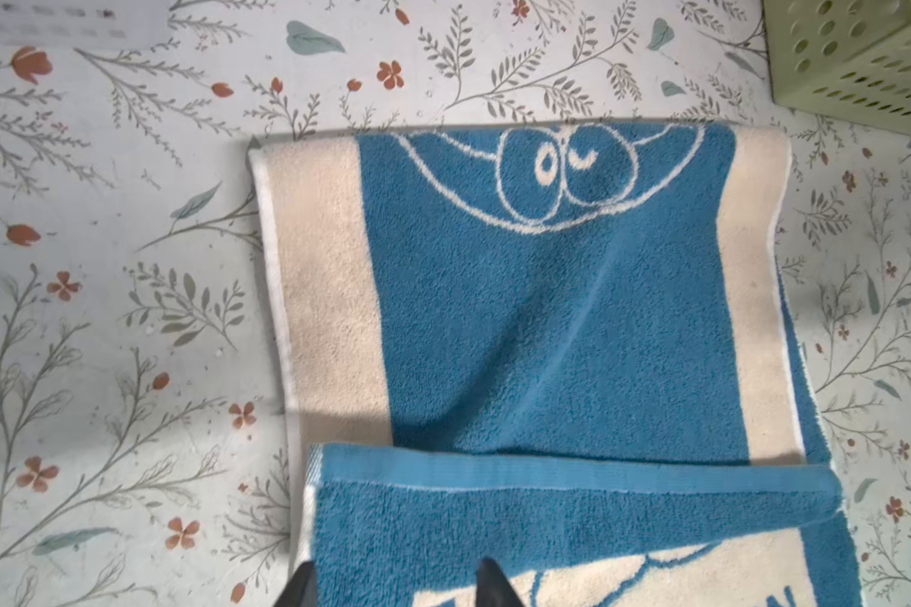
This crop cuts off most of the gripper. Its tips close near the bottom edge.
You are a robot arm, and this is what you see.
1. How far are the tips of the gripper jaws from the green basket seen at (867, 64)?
44 cm.
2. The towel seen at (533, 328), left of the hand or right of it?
Right.
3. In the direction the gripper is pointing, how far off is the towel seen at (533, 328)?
14 cm.
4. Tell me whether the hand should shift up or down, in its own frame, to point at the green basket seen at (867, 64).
Up.
